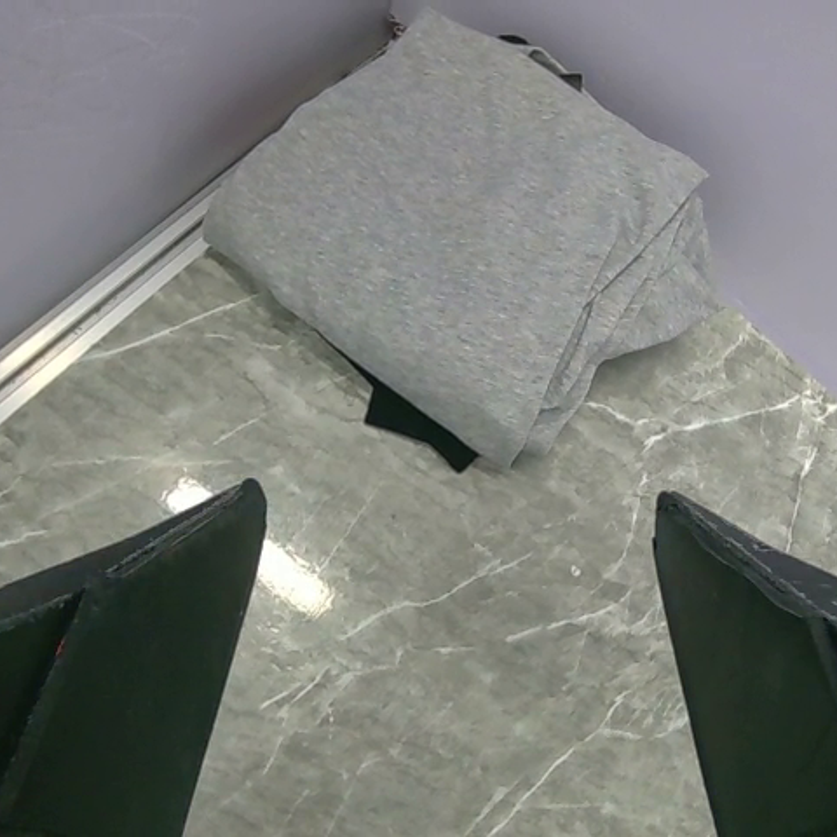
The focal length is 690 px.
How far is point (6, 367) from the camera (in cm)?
38.9
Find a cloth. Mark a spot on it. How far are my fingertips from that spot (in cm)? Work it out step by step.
Where the fingertips would meet: at (456, 504), depth ~ 14.9 cm
Cloth: at (473, 227), depth ~ 42.6 cm
Forward = object depth - fingertip depth = 42.6 - 14.9 = 27.7 cm
Right of the fingertips ~ -0.1 cm
Down from the fingertips ~ -13.9 cm
Total distance = sqrt(forward**2 + right**2 + down**2) = sqrt(27.7**2 + (-0.1)**2 + (-13.9)**2) = 31.0 cm
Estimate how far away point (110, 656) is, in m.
0.089
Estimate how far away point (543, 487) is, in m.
0.470
